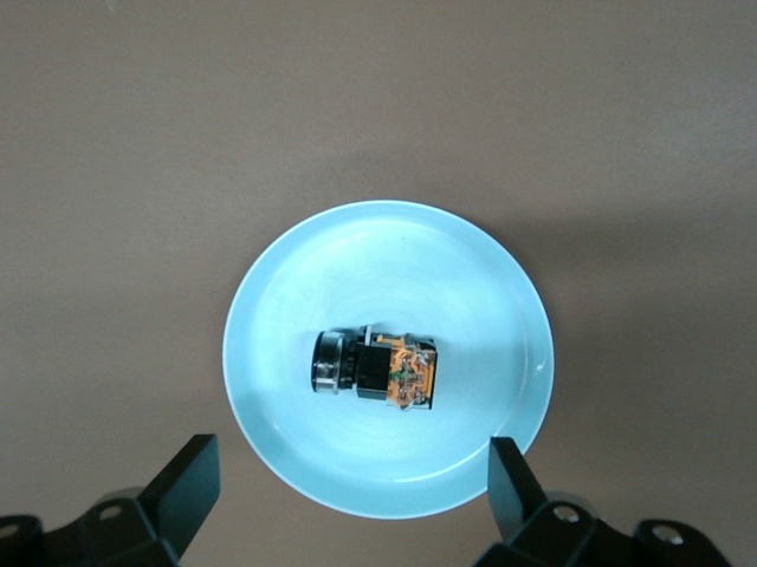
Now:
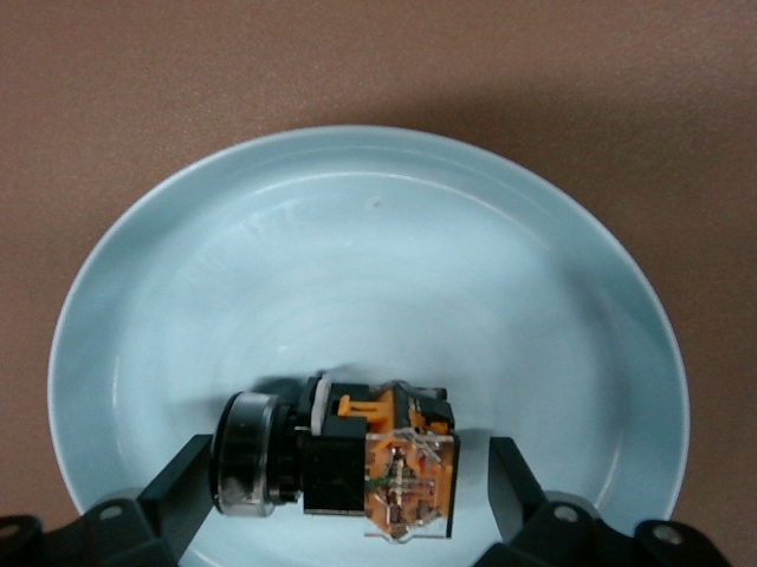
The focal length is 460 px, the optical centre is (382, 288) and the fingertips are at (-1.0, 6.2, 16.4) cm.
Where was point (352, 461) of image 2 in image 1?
[384, 360]
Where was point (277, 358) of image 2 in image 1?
[343, 316]
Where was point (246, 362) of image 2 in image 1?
[326, 318]
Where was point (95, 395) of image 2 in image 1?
[244, 334]
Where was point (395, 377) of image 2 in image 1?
[406, 331]
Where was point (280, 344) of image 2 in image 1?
[346, 308]
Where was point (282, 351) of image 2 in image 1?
[346, 312]
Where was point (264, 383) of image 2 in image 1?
[336, 329]
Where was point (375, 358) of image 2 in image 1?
[396, 320]
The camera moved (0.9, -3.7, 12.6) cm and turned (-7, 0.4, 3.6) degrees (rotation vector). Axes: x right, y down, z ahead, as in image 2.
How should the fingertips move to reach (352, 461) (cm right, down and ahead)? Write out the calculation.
Match in image 1: (384, 360)
Lens distortion: small
Without the rotation = (384, 360) rotated by (7, -0.4, -3.6) degrees = (383, 303)
Parallax in y = 303 - 461 = -158 px
Pixels from centre = 303 - 288 = 15 px
Depth = (focal length * move down - pixels from centre * move ahead) / parallax = (460 * (-3.7) - 15 * 12.6) / (-158) = (-1702 - 189) / (-158) = -1891 / (-158) = 12.0 cm
Right of the camera = (x - centre x) * depth / focal length = (352 - 382) * 12.0 / 460 = -0.8 cm
Down from the camera = (y - centre y) * depth / focal length = (461 - 288) * 12.0 / 460 = 4.5 cm
From the fingertips = (right, down, depth) - fingertips = (-0.8, 4.5, 12.0) - (-1.0, 6.2, 16.4) = (0.2, -1.7, -4.4) cm
Would the fingertips close on that exact spot? no
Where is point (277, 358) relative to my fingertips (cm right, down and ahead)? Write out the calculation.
Match in image 1: (343, 316)
Lens distortion: small
Without the rotation = (343, 316) rotated by (7, -0.4, -3.6) degrees = (340, 262)
Parallax in y = 262 - 358 = -96 px
Pixels from centre = 262 - 288 = -26 px
Depth = (focal length * move down - pixels from centre * move ahead) / parallax = (460 * (-3.7) - (-26) * 12.6) / (-96) = (-1702 - (-327.6)) / (-96) = -1374.4 / (-96) = 14.3 cm
Right of the camera = (x - centre x) * depth / focal length = (277 - 382) * 14.3 / 460 = -3.3 cm
Down from the camera = (y - centre y) * depth / focal length = (358 - 288) * 14.3 / 460 = 2.2 cm
From the fingertips = (right, down, depth) - fingertips = (-3.3, 2.2, 14.3) - (-1.0, 6.2, 16.4) = (-2.3, -4.0, -2.1) cm
Would the fingertips close on that exact spot? no
